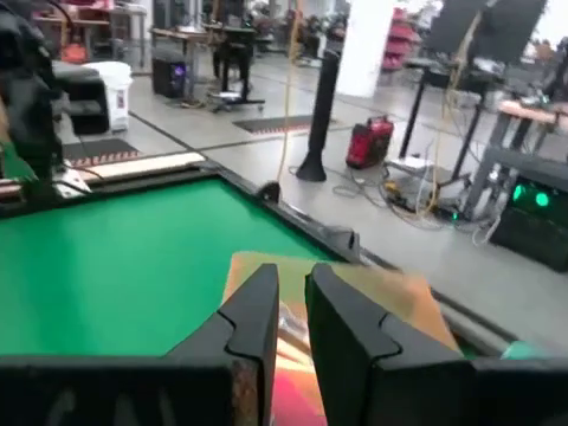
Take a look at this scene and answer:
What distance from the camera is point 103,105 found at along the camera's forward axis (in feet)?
1.327

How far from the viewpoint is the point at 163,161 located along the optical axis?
0.924 meters

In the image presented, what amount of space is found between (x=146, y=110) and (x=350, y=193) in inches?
107.18

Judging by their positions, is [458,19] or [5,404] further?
[458,19]

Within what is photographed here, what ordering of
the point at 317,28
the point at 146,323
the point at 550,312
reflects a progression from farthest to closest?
the point at 317,28, the point at 550,312, the point at 146,323

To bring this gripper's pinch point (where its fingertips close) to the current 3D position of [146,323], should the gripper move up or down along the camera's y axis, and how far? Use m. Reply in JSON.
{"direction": "down", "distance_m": 0.120}

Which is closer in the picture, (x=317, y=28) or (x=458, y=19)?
(x=458, y=19)

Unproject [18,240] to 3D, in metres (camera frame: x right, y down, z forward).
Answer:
(-0.427, 0.045, 0.583)

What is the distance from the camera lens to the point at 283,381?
1.169 feet

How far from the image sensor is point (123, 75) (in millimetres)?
3449

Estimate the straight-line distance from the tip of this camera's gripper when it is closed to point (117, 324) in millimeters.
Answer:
427

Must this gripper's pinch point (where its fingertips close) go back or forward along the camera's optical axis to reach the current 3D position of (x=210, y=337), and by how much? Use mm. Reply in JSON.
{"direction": "back", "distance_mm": 46}

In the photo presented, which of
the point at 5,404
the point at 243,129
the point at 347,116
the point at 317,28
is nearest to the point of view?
the point at 5,404

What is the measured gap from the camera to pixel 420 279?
1.700ft

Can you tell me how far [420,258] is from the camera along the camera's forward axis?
7.497ft

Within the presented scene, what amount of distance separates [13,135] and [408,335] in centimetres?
40.0

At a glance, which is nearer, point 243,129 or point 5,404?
point 5,404

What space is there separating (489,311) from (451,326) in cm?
162.6

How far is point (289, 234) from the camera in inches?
28.01

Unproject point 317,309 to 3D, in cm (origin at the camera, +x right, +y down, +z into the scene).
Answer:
(0.8, 2.3, 9.1)

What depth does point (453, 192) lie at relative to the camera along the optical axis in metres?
3.171

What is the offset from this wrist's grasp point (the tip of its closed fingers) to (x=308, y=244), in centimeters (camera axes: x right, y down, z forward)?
(3.9, 3.7, 58.0)

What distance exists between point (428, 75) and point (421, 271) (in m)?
1.648

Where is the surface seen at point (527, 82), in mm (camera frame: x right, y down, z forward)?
(1590, -860, 2634)

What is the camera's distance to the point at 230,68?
15.877 ft

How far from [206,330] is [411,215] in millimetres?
2876

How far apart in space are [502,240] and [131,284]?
8.616 feet
